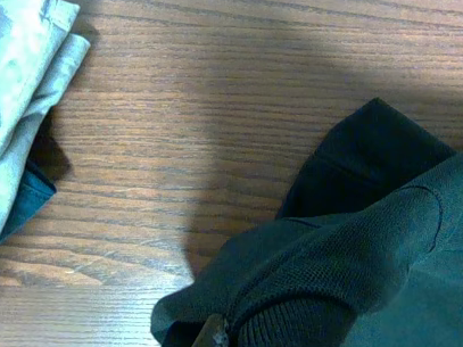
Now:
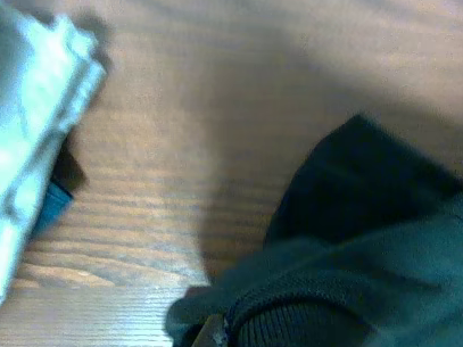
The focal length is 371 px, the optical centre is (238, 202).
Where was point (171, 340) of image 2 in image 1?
[160, 342]
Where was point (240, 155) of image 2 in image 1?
[241, 141]
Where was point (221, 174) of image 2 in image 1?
[220, 163]
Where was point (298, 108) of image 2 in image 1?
[307, 90]
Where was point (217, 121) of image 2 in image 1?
[216, 103]
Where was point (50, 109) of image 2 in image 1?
[23, 87]
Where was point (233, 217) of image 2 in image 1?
[233, 211]
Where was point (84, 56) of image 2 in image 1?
[65, 28]
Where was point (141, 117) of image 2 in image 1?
[131, 98]
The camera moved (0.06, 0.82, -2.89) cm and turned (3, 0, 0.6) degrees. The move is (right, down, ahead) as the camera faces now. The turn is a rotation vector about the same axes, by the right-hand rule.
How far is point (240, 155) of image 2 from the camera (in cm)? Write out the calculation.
In image 1: (241, 141)
Lens distortion: small
With the camera's turn undone = (241, 141) rotated by (-3, 0, -0.6) degrees = (240, 161)
Shift in y = 161 - 155 = 6 px, too small to triangulate
Estimated depth: about 30.5 cm
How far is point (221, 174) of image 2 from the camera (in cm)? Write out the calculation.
In image 1: (220, 163)
Lens distortion: small
With the camera's turn undone = (220, 163) rotated by (-3, 0, -0.6) degrees = (220, 183)
Shift in y = 183 - 174 = 9 px, too small to triangulate
Estimated depth: about 30.3 cm
